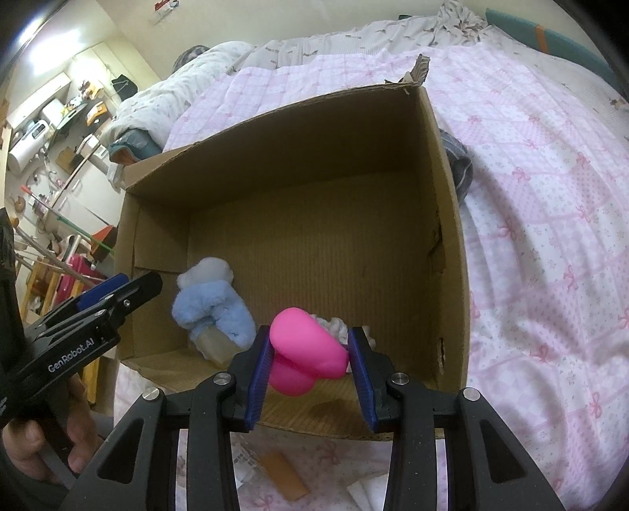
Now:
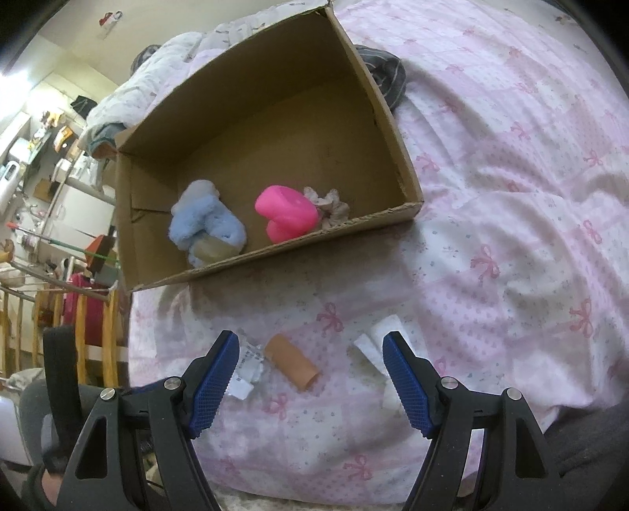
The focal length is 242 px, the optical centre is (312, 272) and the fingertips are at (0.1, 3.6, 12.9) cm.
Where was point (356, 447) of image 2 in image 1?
out of view
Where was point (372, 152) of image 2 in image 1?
[416, 286]
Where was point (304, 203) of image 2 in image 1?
[327, 345]
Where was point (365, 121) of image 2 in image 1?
[415, 244]
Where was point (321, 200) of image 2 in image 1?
[348, 336]
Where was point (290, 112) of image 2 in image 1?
[331, 200]
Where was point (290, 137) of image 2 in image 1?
[325, 236]
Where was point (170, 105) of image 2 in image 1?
[194, 154]
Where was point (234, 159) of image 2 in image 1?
[256, 239]
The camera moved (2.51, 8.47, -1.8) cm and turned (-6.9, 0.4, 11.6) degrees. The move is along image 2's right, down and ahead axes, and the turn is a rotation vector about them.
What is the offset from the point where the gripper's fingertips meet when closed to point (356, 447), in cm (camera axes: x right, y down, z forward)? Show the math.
Same point in image 1: out of view, so can't triangulate
Depth ≈ 14.4 cm
Right of the camera ≈ 3.3 cm
Down from the camera ≈ 13.0 cm
From the fingertips = (right, down, depth) - fingertips = (3.3, 13.0, 14.4) - (0.1, 3.6, 12.9) = (3.2, 9.4, 1.5) cm
Between the fingers? no
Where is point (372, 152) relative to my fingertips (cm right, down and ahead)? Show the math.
Same point in image 1: (416, 286)
Lens distortion: too large to triangulate
Depth ≈ 20.1 cm
Right of the camera ≈ 5.6 cm
Down from the camera ≈ -11.2 cm
From the fingertips = (right, down, depth) - fingertips = (5.6, -11.2, 20.1) - (0.1, 3.6, 12.9) = (5.5, -14.8, 7.2) cm
Between the fingers? no
